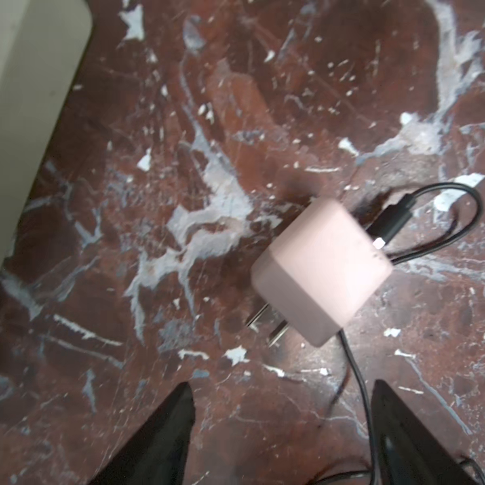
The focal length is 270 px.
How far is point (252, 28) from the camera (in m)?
0.112
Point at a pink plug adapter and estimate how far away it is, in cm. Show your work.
Location: (320, 270)
Edge pixels: (281, 314), (360, 226)
Size in pixels = √((360 - 281)² + (314 - 226)²) = 118 px
Real size ≈ 4.6 cm
Depth = focal length · real size / size in pixels = 270 · 4.6 / 118 = 10.5 cm
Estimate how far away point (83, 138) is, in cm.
11.3
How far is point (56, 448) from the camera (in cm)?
13.6
